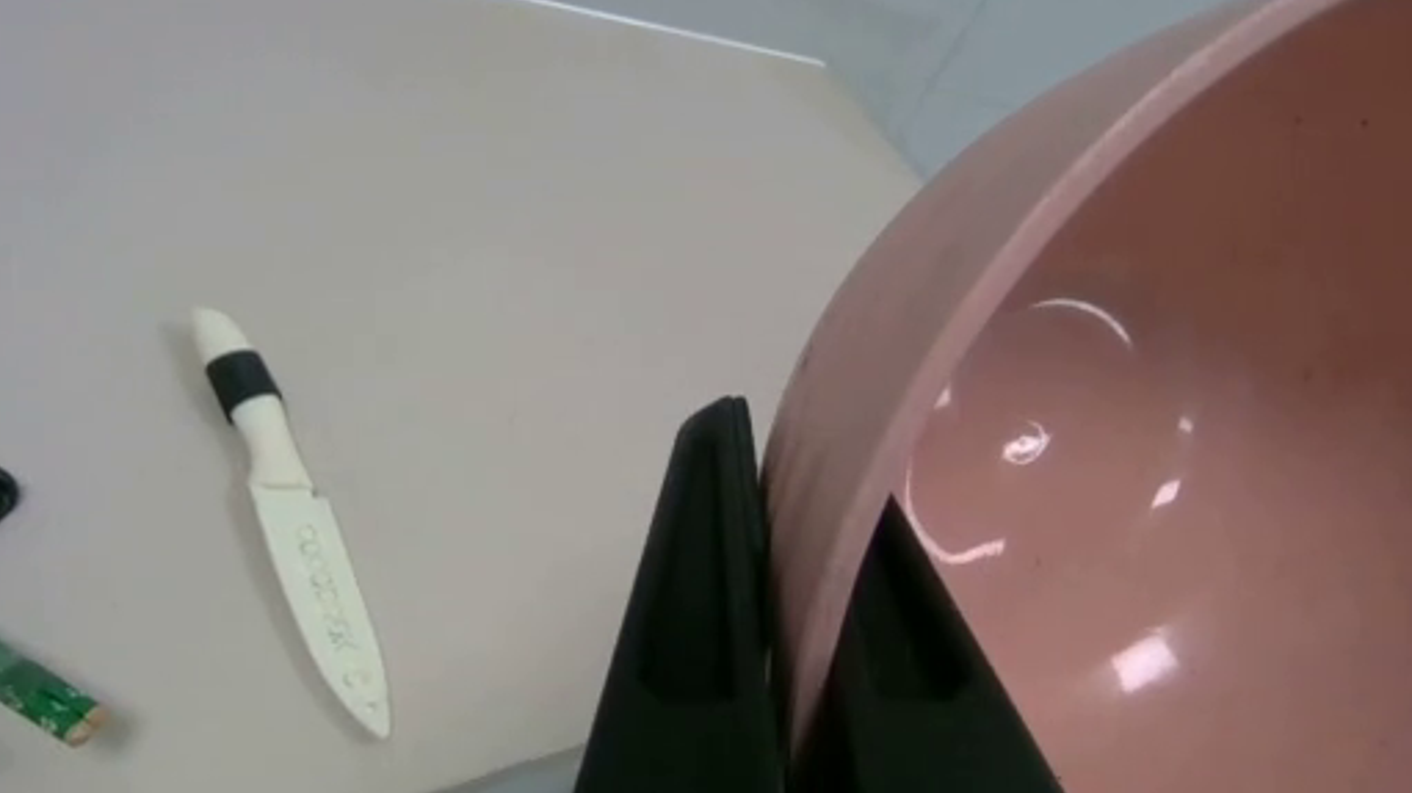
<question>Give the depth of the pink bowl relative to the camera.</question>
<answer>about 6.2 in</answer>
<question>Width across the knife seen at (305, 545), please.</question>
<answer>about 1.0 in</answer>
<question>What's the camera depth reading for the knife seen at (305, 545)?</question>
<answer>about 13.6 in</answer>
